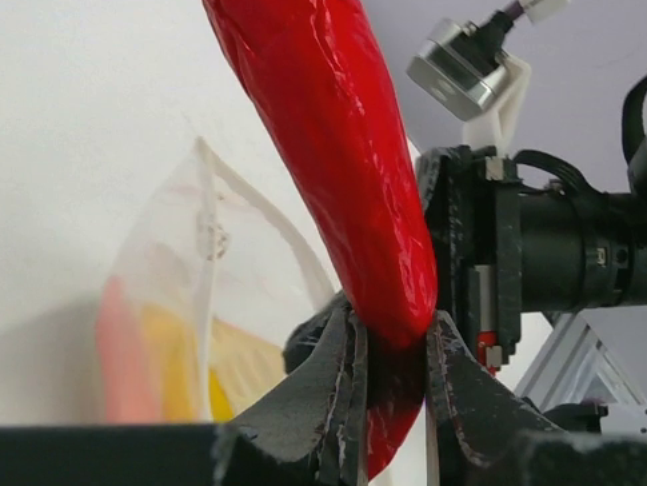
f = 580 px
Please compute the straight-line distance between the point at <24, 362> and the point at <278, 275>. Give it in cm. 22.4 centimeters
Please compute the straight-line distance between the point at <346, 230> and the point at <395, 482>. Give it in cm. 47.7 centimeters
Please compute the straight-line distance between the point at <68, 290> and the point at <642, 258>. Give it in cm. 40.9 centimeters
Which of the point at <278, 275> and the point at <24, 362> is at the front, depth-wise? The point at <24, 362>
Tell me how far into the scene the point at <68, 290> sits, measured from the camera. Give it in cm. 47.0 centimeters
